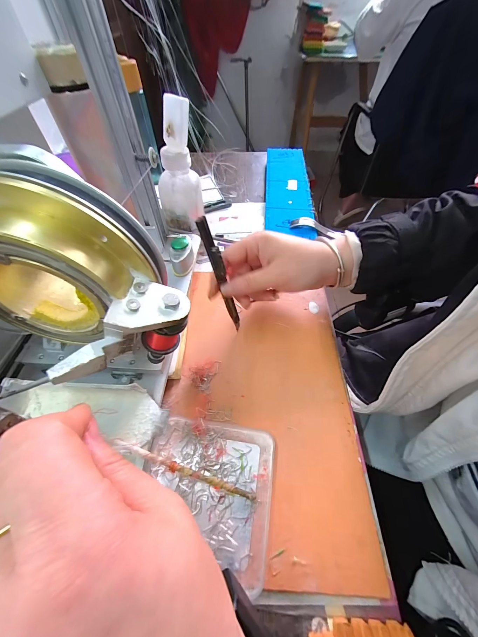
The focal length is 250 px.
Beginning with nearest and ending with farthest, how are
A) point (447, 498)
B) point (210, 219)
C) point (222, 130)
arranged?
1. point (447, 498)
2. point (210, 219)
3. point (222, 130)

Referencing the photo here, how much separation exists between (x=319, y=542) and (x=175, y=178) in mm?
435

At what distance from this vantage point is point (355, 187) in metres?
1.396

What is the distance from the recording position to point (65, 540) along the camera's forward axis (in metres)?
0.071

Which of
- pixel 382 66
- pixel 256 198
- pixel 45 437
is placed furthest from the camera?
pixel 382 66

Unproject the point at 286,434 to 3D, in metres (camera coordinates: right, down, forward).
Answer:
(0.044, 0.108, 0.237)

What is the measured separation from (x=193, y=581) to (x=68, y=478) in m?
0.055

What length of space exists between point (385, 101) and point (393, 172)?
0.245m

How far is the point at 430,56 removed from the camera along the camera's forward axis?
2.382 ft

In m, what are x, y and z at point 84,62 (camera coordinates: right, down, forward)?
(-0.135, -0.224, 0.222)

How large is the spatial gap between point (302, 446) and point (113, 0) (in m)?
0.588

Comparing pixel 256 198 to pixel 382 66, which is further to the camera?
pixel 382 66

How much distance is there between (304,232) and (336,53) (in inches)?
50.00

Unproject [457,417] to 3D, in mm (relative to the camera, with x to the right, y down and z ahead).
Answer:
(162, 74, 188)

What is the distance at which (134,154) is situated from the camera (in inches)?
11.09

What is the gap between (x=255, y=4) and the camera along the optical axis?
3.669 ft

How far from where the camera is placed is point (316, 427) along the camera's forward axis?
241 millimetres

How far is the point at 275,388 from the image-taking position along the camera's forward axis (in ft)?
0.875

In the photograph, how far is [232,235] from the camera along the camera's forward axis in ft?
1.312

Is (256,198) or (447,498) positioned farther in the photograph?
(256,198)

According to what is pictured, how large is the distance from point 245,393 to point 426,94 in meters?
1.116

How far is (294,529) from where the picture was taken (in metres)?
0.193

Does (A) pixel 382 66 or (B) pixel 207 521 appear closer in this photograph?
(B) pixel 207 521
